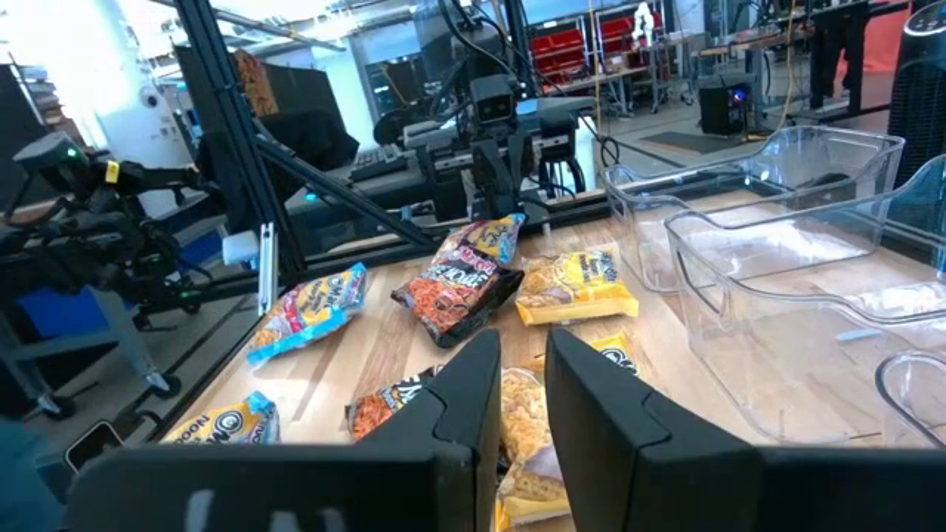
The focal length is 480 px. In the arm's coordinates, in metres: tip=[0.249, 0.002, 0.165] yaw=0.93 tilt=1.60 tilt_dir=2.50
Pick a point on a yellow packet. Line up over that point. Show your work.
Yellow packet: at (572, 288)
Where the gripper would land: below the image
Gap right in the image ≈ 0.044 m
Gap up in the image ≈ 0.343 m
Image right, in the arm's axes = (cos(yaw), sin(yaw)) = (cos(0.93), sin(0.93)) = (0.598, 0.802)
Image up, in the arm's axes = (-sin(yaw), cos(yaw)) = (-0.802, 0.598)
Move = gap right * image right + gap up * image up = 0.044 * (0.598, 0.802) + 0.343 * (-0.802, 0.598) = (-0.249, 0.240) m
New position = tip + move = (0.249, 0.002) + (-0.249, 0.240) = (0.000, 0.242) m
Length of the move = sqrt((-0.249)^2 + 0.240^2) = 0.346 m
Lined up before the move (within 0.02 m)? 0.346 >= 0.02, so no
